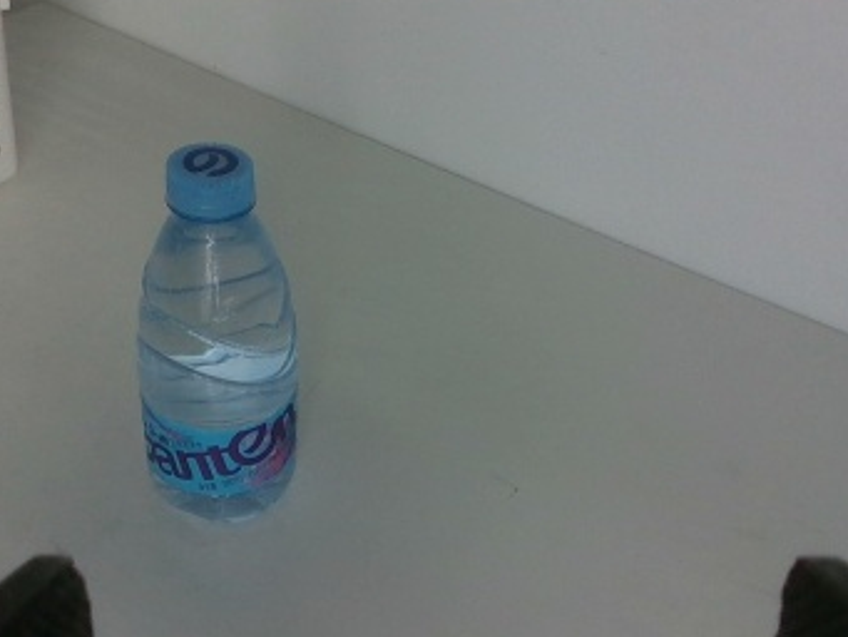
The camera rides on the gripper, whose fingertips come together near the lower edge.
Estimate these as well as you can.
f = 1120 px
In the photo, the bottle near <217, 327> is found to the left of the gripper.
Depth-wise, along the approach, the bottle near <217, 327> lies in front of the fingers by 28.3 centimeters.
